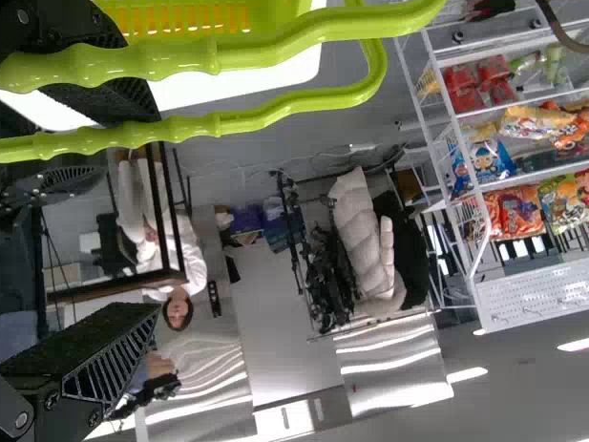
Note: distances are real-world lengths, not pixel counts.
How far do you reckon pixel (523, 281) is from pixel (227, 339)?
284 centimetres
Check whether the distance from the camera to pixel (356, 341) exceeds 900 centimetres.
no
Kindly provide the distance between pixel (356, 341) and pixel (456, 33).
276 centimetres
